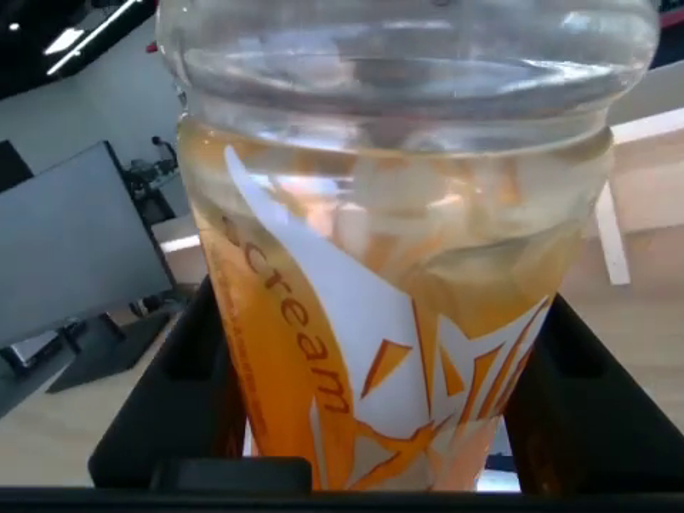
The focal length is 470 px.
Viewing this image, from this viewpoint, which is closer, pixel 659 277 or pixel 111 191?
pixel 659 277

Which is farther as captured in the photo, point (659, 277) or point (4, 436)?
point (4, 436)

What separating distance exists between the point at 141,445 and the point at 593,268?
0.562 metres

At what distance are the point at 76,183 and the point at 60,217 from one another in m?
0.082

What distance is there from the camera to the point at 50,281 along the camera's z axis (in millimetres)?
895

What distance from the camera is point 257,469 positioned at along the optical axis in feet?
0.203

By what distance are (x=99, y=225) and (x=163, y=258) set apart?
0.129 meters

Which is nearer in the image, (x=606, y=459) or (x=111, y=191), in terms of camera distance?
(x=606, y=459)

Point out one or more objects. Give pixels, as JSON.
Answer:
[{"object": "bottle", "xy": [395, 298]}]

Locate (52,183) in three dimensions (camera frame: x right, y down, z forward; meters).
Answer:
(-0.516, -0.131, 0.819)

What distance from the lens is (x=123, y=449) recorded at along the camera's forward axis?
6.6 cm

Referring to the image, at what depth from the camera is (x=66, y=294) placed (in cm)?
89.2

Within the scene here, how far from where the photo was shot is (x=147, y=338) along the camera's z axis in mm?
927

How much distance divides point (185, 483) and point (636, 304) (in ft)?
1.670

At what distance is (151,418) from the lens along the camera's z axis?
0.231 feet

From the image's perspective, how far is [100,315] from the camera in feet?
2.962

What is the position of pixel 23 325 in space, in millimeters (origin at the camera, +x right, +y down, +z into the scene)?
(-670, 146, 967)

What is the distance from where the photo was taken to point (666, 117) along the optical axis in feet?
1.288
